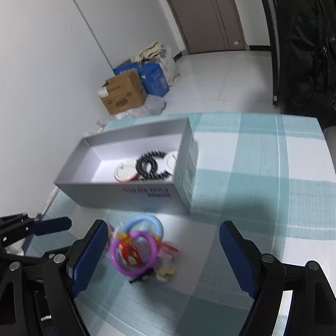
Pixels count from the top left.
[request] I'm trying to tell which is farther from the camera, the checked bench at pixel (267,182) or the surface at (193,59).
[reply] the surface at (193,59)
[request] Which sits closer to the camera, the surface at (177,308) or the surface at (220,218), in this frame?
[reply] the surface at (177,308)
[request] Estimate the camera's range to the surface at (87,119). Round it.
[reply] ~1.06 metres
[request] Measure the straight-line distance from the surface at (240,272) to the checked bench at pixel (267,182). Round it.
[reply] ~0.14 metres
